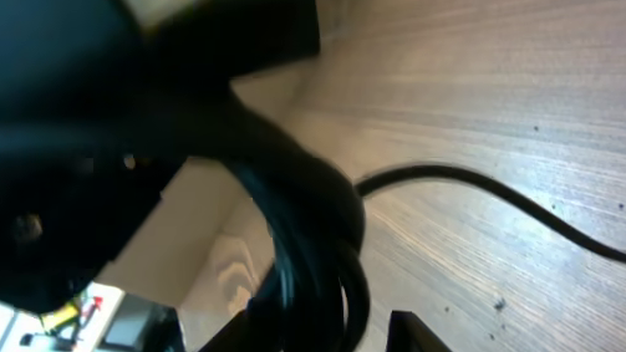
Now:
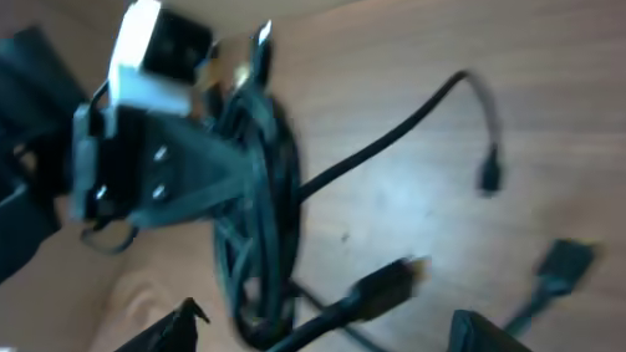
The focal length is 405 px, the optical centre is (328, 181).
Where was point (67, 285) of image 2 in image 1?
[169, 234]
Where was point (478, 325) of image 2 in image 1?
on the gripper
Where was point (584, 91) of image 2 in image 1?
out of view
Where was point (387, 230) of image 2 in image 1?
[584, 328]
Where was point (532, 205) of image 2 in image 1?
out of view
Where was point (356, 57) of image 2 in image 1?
[568, 15]
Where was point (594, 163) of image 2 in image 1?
out of view
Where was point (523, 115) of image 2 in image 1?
out of view
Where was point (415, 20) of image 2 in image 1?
out of view
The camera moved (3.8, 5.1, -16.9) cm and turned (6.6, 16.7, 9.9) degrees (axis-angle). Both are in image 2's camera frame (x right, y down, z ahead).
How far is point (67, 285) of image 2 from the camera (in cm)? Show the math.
Same point in image 1: (169, 234)
Lens distortion: small
With the camera's turn undone = (169, 234) rotated by (-6.6, -16.7, -9.9) degrees = (23, 341)
Disparity in y = 341 - 285 = 56 px
Pixels from centre = 341 - 181 = 160 px
Depth = (focal length * move down - pixels from centre * move ahead) / disparity = (405 * 5.1 - 160 * (-16.9)) / 56 = (2065.5 - (-2704)) / 56 = 4769.5 / 56 = 85.2 cm
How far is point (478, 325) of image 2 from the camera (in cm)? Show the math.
Same point in image 1: it moves with the camera, so can't triangulate
Depth ~ 8.4 cm
